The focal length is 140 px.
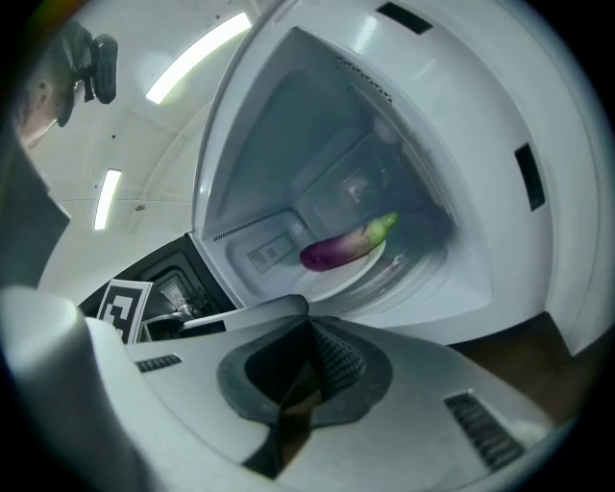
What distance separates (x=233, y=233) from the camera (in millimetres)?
253

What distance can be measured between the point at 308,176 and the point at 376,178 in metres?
0.140

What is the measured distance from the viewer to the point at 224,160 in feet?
0.340

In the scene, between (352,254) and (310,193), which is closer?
(352,254)

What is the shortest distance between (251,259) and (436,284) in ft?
0.943

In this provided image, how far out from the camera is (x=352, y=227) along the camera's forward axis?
1.150 feet

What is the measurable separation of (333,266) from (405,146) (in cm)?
15.4

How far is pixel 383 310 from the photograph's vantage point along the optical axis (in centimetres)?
9.9

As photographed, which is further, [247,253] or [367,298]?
[247,253]

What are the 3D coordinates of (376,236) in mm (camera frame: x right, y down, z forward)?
(72, -7, 149)

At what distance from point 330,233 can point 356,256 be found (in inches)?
8.81

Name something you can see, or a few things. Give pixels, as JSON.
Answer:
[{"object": "plate", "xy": [357, 272]}]

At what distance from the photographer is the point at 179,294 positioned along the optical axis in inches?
7.10

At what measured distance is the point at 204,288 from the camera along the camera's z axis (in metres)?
0.199

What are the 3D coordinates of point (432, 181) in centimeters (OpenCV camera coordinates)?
(9.0, -4.5, 8.2)

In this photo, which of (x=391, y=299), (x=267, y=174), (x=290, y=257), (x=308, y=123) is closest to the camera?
(x=391, y=299)

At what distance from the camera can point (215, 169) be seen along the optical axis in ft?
0.350

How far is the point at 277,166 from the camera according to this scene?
0.583ft
